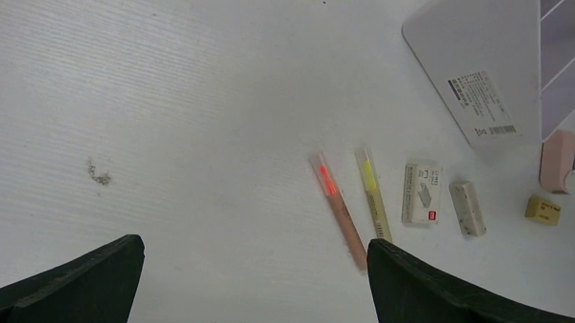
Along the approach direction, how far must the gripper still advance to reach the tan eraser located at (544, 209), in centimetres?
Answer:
15.6 cm
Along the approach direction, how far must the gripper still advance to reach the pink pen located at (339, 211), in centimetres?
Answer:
11.7 cm
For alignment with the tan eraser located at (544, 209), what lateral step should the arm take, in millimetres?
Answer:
right by 293 mm
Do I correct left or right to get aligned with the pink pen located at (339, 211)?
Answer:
right
